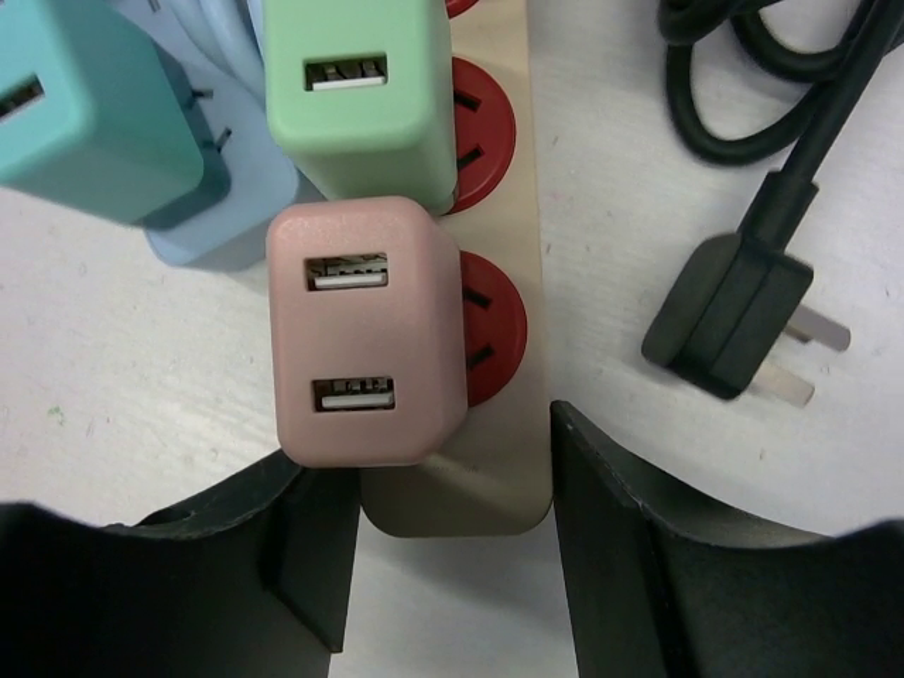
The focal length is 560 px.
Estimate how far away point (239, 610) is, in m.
0.07
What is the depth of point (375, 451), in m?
0.08
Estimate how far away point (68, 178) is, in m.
0.10
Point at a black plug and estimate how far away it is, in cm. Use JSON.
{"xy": [739, 290], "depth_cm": 11.4}
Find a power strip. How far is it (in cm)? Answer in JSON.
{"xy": [485, 483], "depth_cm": 12.5}
